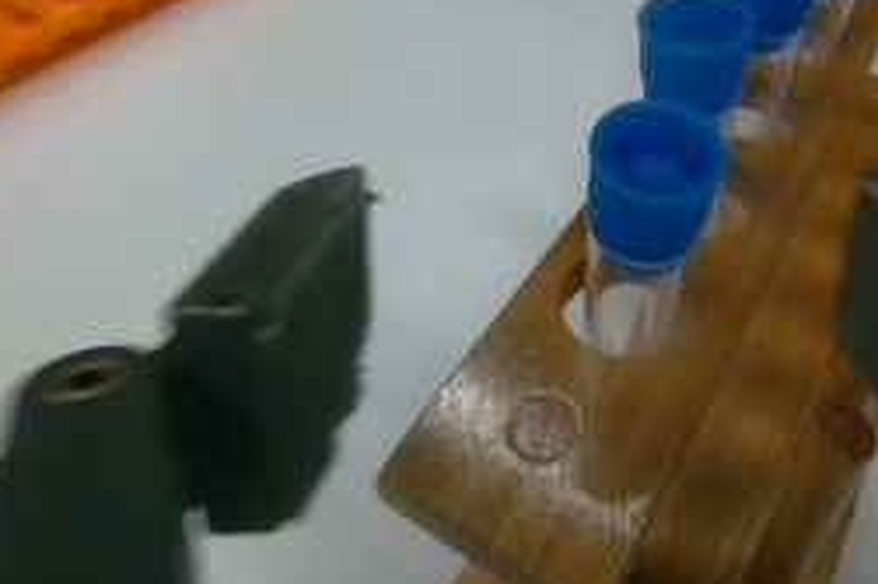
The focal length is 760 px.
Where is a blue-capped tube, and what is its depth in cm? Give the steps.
Position in the image: (659, 152)
Edge pixels: (589, 227), (701, 231)
Size in the image = sqrt((701 - 589)^2 + (231 - 227)^2) = 112 px
True size ≈ 1.2 cm
Depth = focal length * true size / size in the image = 760 * 1.2 / 112 = 8.1 cm
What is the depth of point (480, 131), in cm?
29.1
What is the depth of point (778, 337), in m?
0.202
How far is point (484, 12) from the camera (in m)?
0.353
